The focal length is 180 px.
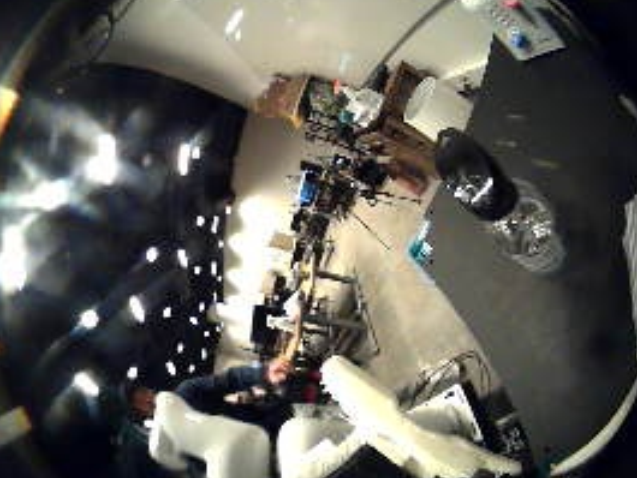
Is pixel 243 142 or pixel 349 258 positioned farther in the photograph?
pixel 243 142

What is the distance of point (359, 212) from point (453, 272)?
310.9 centimetres

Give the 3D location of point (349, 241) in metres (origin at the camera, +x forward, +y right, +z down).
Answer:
(3.369, 0.584, 0.043)

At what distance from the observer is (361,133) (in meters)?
1.386

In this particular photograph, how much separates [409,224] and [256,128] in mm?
5449

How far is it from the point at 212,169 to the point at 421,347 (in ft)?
18.653

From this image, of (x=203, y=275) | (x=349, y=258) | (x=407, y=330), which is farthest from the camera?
(x=203, y=275)

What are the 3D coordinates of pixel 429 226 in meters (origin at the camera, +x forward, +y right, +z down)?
(0.396, 0.270, -0.032)

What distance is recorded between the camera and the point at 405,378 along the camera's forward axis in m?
1.117

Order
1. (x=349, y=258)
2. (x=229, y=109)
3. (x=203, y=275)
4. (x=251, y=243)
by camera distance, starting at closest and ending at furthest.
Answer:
(x=349, y=258) → (x=229, y=109) → (x=203, y=275) → (x=251, y=243)

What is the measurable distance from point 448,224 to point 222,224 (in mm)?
6427

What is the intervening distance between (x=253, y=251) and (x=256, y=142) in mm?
3500

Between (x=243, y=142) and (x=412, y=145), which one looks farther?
(x=243, y=142)

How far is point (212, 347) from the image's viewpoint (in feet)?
19.448

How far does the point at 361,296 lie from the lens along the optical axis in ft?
7.568

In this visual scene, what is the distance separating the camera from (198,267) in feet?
15.693

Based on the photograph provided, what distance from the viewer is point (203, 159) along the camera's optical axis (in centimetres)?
395.5

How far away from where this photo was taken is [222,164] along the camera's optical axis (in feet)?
15.793

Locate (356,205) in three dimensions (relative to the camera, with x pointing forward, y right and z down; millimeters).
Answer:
(3556, 761, -681)

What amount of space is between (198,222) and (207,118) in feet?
8.635

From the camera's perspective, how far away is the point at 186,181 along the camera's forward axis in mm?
3623

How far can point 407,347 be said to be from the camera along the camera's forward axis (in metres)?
1.248

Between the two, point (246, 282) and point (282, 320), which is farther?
point (246, 282)
